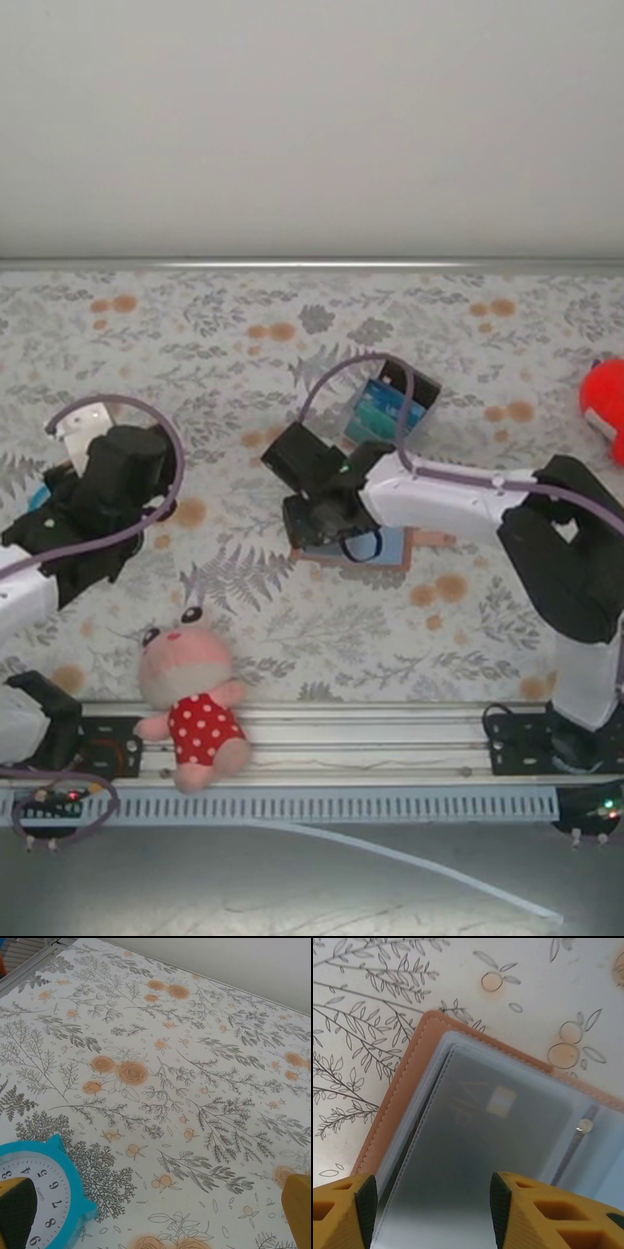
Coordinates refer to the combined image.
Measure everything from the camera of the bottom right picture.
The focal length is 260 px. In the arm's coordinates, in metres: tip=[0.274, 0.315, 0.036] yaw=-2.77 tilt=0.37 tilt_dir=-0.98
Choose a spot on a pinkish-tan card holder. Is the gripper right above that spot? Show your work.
Pinkish-tan card holder: pixel (394, 1093)
Where the gripper would land: (437, 1164)
Gap right in the image: about -0.019 m
Gap up in the image: about 0.032 m
Image right, in the arm's axes = (cos(yaw), sin(yaw)) = (cos(-2.77), sin(-2.77)) = (-0.932, -0.363)
Image up, in the arm's axes = (-sin(yaw), cos(yaw)) = (0.363, -0.932)
Move = gap right * image right + gap up * image up = -0.019 * (-0.932, -0.363) + 0.032 * (0.363, -0.932) = (0.029, -0.023) m
Target = tip + move = (0.274, 0.315) + (0.029, -0.023) = (0.303, 0.292) m
Length of the move = sqrt(0.029^2 + (-0.023)^2) = 0.037 m
Lined up (within 0.02 m)? 0.037 >= 0.02, so no
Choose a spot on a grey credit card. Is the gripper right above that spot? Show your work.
Grey credit card: pixel (496, 1132)
Where the gripper would land: (437, 1164)
Gap right in the image: about 0.026 m
Gap up in the image: about 0.015 m
Image right, in the arm's axes = (cos(yaw), sin(yaw)) = (cos(-2.77), sin(-2.77)) = (-0.932, -0.363)
Image up, in the arm's axes = (-sin(yaw), cos(yaw)) = (0.363, -0.932)
Move = gap right * image right + gap up * image up = 0.026 * (-0.932, -0.363) + 0.015 * (0.363, -0.932) = (-0.019, -0.023) m
Target = tip + move = (0.274, 0.315) + (-0.019, -0.023) = (0.255, 0.292) m
Length of the move = sqrt((-0.019)^2 + (-0.023)^2) = 0.030 m
Lined up (within 0.02 m)? 0.030 >= 0.02, so no
